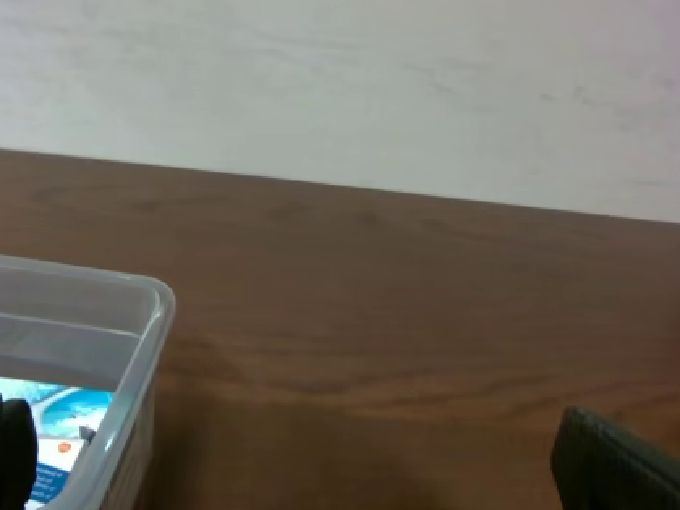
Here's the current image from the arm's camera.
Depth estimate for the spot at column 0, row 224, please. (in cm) Roughly 43.6 centimeters.
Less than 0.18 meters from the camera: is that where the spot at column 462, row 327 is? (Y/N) N.
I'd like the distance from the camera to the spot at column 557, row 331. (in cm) Roughly 43.6 centimeters.
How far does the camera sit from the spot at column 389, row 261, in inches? Roughly 19.2 inches.
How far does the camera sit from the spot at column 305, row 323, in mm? Roughly 392 millimeters.
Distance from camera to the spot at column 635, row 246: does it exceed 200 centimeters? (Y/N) N.
